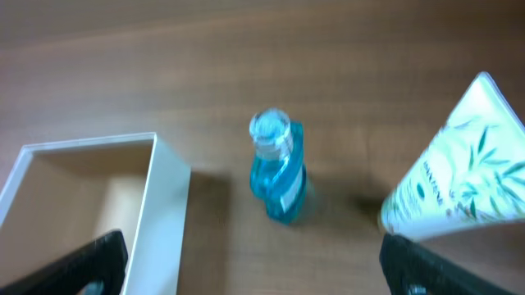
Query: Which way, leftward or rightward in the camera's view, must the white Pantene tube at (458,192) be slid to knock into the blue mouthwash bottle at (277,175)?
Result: leftward
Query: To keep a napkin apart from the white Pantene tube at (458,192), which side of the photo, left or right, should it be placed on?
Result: left
